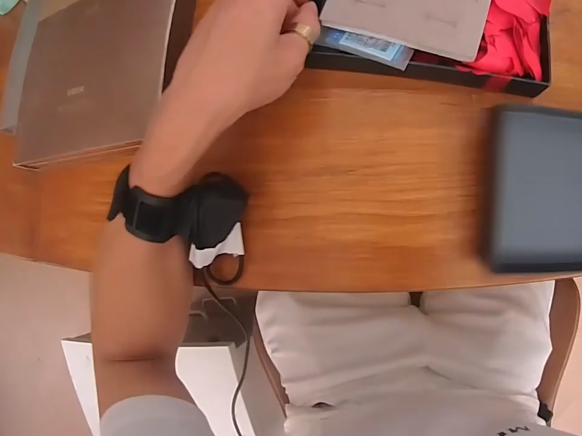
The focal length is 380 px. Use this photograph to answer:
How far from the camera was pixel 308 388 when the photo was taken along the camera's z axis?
0.479 meters

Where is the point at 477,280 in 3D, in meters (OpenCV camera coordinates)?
(0.142, 0.051, 0.263)

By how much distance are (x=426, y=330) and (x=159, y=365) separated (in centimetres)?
31.5

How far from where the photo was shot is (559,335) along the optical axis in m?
0.478

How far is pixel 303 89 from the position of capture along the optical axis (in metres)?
0.312

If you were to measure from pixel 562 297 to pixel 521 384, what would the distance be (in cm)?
18.3

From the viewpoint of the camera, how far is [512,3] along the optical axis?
0.229 meters

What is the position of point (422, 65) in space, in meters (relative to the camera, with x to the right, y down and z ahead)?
(0.093, -0.114, 0.248)

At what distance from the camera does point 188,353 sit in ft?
1.727

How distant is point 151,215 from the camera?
0.243m

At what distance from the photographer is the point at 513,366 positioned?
15.57 inches

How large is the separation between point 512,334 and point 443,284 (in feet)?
0.768

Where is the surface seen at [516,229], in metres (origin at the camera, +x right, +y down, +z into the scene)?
(0.167, 0.011, 0.245)

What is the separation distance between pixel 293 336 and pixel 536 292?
13.31 inches

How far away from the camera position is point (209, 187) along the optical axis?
10.08 inches

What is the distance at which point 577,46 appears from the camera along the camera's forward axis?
0.245 meters
